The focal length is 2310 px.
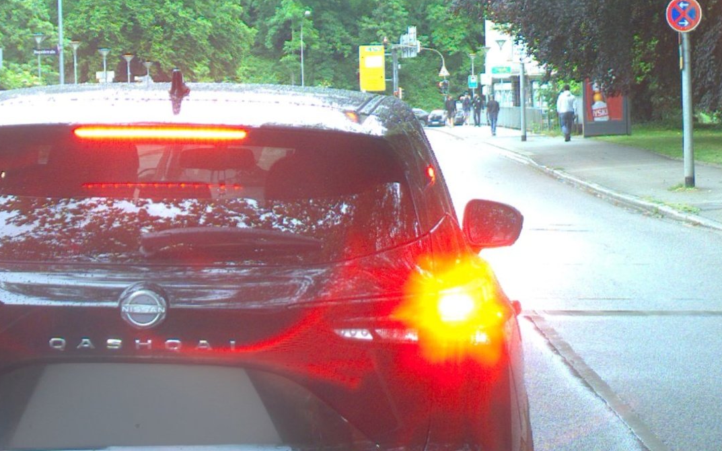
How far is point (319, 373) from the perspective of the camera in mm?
5095

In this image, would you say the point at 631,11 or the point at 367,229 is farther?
the point at 631,11

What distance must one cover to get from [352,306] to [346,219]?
22 cm

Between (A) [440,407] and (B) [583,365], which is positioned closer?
(A) [440,407]

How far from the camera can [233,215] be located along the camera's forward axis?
5072mm

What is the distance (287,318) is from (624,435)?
6468mm

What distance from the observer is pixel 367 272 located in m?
5.29

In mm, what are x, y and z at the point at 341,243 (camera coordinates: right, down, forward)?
(-44, 40, 5217)

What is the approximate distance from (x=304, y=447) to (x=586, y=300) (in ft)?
45.8

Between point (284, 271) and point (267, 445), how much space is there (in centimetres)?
39

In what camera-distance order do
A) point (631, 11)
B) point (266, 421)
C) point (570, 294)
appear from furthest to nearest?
point (631, 11) > point (570, 294) > point (266, 421)

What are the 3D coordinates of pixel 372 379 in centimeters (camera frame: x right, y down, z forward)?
(3, 34, 516)

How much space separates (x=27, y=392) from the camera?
5160 mm

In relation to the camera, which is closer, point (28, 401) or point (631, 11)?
point (28, 401)

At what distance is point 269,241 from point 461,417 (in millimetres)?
591

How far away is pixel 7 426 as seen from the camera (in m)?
5.11

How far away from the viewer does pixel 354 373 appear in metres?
5.11

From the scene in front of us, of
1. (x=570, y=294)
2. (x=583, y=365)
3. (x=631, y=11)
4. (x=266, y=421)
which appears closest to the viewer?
(x=266, y=421)

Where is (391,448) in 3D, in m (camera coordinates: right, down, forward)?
(0.07, 0.50, 5.24)

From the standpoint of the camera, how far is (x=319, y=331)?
16.8 ft

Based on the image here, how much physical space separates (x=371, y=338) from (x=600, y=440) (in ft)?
19.5

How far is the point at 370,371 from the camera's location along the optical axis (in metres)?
5.14

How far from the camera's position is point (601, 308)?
60.2 feet
